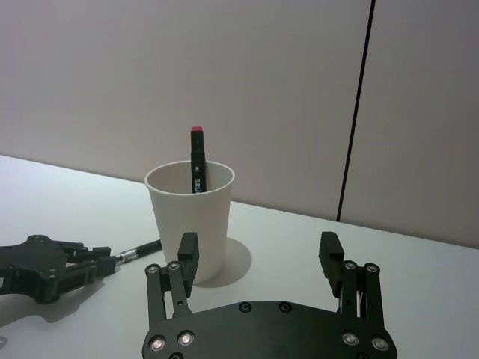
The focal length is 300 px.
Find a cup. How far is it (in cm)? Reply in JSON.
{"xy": [182, 211], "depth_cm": 26.1}
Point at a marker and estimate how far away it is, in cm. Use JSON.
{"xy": [198, 160], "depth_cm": 31.4}
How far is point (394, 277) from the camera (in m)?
0.325
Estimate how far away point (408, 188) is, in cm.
38.2
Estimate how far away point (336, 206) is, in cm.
42.8
